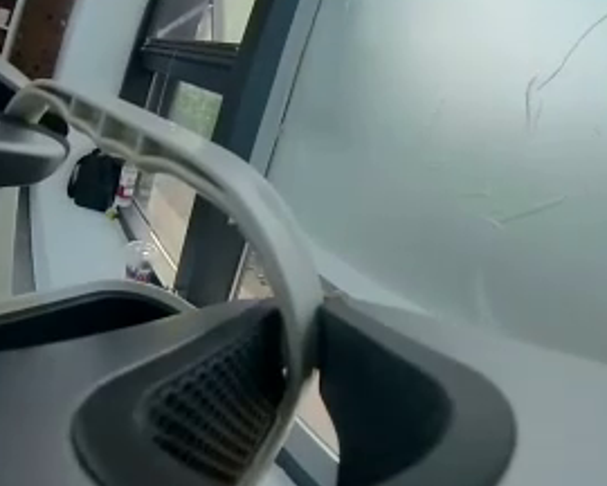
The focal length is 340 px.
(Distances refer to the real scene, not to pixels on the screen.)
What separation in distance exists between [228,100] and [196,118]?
0.528 m

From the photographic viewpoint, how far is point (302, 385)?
11.2 cm

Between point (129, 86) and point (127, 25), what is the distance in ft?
0.846

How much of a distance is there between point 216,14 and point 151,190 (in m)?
0.722

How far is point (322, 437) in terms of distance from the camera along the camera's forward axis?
67.5 centimetres

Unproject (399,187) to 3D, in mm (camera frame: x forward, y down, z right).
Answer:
(517, -82, 150)

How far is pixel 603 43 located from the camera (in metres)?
0.282

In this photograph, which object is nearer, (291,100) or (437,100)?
(437,100)

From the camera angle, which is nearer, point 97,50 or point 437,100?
point 437,100

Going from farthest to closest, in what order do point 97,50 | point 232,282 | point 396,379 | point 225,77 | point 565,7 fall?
point 97,50
point 232,282
point 225,77
point 565,7
point 396,379

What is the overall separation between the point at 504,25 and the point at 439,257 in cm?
34.7

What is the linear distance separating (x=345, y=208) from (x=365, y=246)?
77 mm

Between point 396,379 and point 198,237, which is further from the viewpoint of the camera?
point 198,237

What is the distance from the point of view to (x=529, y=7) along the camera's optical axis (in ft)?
1.095

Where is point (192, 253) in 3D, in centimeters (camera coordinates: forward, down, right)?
(75.5, 2.8, -24.6)

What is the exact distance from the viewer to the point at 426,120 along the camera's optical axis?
0.472 metres

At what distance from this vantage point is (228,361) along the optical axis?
88 mm

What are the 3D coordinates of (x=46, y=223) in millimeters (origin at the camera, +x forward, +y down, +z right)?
(1068, -17, -913)

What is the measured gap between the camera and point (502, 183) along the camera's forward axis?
0.405 meters

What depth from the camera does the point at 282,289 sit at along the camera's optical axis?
0.342 feet

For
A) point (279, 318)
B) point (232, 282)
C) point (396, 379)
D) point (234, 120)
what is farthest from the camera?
point (232, 282)

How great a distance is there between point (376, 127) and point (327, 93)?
0.144 metres

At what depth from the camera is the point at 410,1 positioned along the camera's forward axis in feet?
1.502
